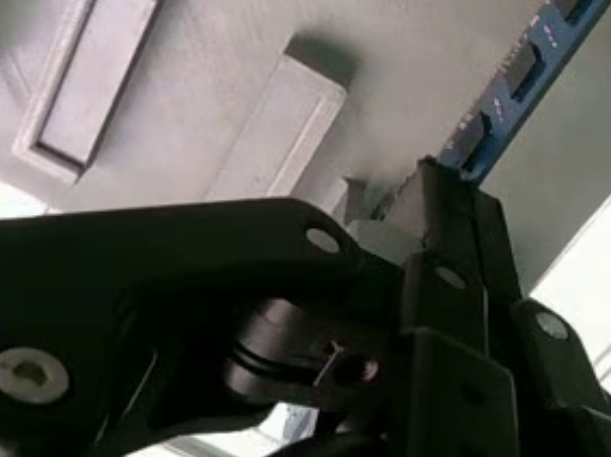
**From the camera, how far is the spot at (542, 229)?**
About 22.4 centimetres from the camera.

**Any idea how far the spot at (558, 147) is from the spot at (227, 42)?**
About 8.5 centimetres, straight-line.

**Looking at this photo, what's the depth of the spot at (396, 91)?**
21.1 centimetres.

**Camera distance of the spot at (227, 42)?**
I'd estimate 21.0 centimetres.

**Quick check: how far is the spot at (227, 57) from the spot at (59, 391)?**
Approximately 14.8 centimetres.

**Along the viewing direction, how far away is the spot at (558, 147)?**
About 21.3 centimetres.

